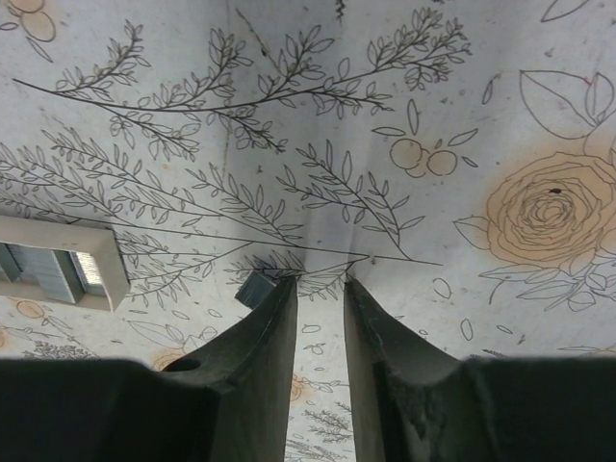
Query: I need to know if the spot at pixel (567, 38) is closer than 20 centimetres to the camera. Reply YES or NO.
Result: YES.
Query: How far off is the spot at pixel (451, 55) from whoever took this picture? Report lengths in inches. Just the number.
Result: 3.9
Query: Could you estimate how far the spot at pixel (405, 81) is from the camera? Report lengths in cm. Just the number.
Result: 10.4
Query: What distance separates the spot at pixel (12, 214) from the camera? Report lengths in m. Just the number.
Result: 0.152
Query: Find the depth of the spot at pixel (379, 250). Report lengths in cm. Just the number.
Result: 13.9
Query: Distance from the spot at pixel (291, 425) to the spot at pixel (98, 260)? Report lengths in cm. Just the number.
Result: 13.7
